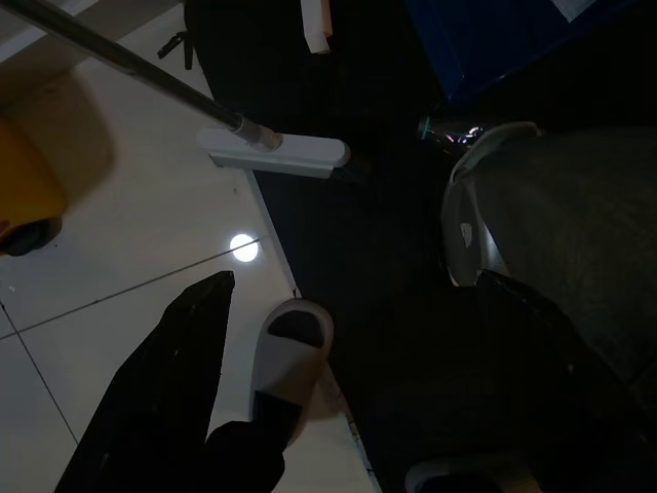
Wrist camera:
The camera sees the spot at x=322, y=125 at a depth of 62.2 cm.
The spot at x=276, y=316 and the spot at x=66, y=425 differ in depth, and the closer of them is the spot at x=276, y=316.
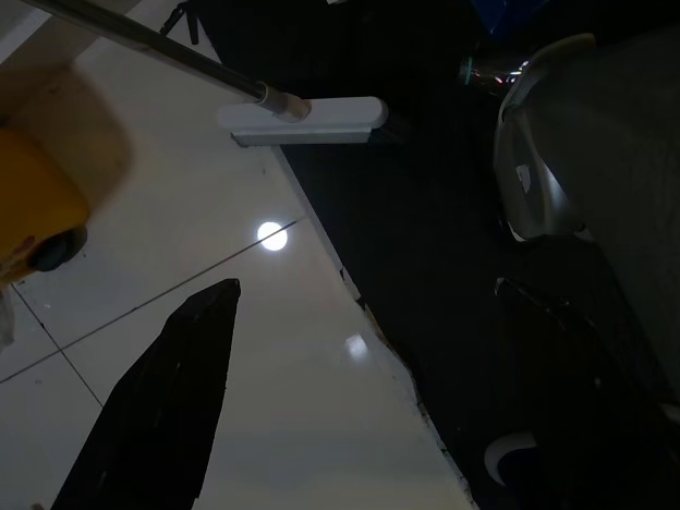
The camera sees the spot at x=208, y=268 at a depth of 69.6 cm.
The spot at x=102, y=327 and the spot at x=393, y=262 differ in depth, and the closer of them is the spot at x=393, y=262.
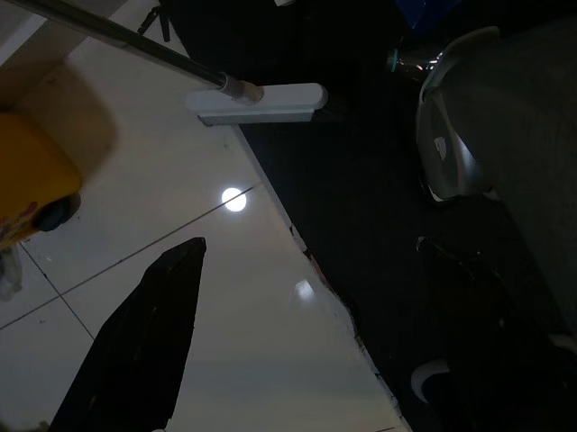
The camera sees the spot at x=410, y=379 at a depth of 68.5 cm.
